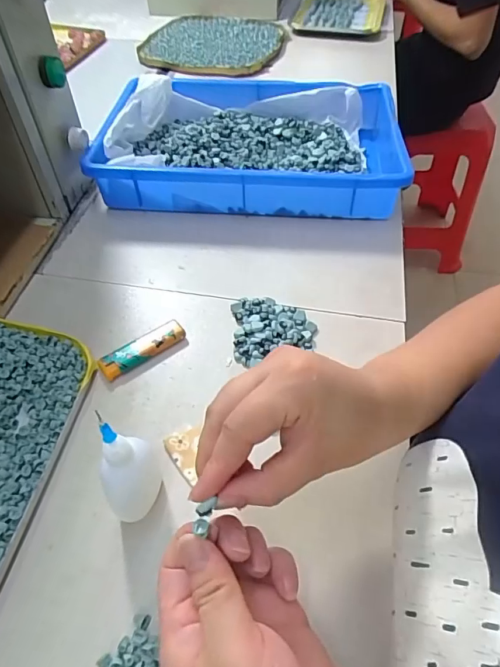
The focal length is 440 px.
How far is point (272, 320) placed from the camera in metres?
0.401

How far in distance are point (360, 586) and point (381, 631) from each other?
2.5 cm

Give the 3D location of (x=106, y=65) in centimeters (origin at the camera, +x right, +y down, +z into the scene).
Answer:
(-30.9, -57.6, 94.4)

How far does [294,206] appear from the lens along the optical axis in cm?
50.7

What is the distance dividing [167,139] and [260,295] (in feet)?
0.986

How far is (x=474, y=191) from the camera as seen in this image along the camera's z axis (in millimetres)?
1435

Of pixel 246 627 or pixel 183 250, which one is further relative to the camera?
pixel 183 250

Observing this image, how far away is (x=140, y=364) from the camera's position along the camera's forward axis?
0.383 meters

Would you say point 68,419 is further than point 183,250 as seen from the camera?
No

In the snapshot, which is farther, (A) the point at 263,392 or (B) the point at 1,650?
(B) the point at 1,650

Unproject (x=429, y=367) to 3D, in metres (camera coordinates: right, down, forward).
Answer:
(0.110, 0.021, 0.269)

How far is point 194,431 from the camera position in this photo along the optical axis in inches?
13.63

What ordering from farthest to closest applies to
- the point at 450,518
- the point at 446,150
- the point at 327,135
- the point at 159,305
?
the point at 446,150
the point at 327,135
the point at 159,305
the point at 450,518

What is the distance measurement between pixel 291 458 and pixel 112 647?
0.535 ft

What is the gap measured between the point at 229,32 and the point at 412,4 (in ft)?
1.699

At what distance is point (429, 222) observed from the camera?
6.150 feet

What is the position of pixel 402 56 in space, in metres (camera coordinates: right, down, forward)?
(0.416, -0.756, 1.201)

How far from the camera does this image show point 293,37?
0.908 m

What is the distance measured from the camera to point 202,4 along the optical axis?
1.054 meters

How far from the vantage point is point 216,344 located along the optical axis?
0.403 m

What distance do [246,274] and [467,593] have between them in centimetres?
33.2

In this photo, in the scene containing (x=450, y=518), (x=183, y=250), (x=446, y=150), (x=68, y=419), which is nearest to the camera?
(x=450, y=518)

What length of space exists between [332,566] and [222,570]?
0.353ft
